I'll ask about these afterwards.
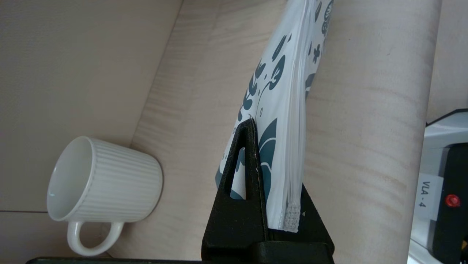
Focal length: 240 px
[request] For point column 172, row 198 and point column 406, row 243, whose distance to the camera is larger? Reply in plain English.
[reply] Point column 172, row 198 is more distant.
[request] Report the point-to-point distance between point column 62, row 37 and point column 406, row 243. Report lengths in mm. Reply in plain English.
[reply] Estimated: 423 millimetres.
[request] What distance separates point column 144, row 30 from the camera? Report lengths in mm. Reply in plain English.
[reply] Depth: 389 millimetres.
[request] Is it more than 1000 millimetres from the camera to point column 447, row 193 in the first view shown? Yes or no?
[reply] No
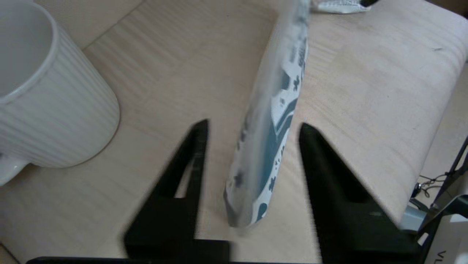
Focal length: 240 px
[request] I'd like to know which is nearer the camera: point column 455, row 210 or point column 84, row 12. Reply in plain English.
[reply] Point column 84, row 12 is in front.
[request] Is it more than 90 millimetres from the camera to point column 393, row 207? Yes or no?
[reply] Yes
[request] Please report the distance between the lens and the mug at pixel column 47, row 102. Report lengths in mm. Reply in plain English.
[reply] Depth: 145 millimetres.
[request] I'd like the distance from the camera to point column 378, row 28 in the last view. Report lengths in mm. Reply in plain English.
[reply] About 278 millimetres from the camera.
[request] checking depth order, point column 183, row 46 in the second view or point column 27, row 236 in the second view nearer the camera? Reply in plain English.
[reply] Point column 27, row 236 in the second view is closer.
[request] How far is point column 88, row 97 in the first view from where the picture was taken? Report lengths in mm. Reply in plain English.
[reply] The depth is 335 millimetres.
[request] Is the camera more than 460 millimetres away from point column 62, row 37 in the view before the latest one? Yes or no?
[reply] No
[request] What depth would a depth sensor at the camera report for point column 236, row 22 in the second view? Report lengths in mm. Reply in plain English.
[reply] 279 millimetres or so.
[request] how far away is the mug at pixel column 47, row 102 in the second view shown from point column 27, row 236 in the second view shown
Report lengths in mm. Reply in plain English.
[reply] About 117 millimetres apart.
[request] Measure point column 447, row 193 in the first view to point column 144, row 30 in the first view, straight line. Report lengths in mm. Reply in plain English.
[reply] ~716 millimetres
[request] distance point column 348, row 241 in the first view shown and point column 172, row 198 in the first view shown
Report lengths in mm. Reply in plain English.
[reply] That's roughly 199 millimetres.
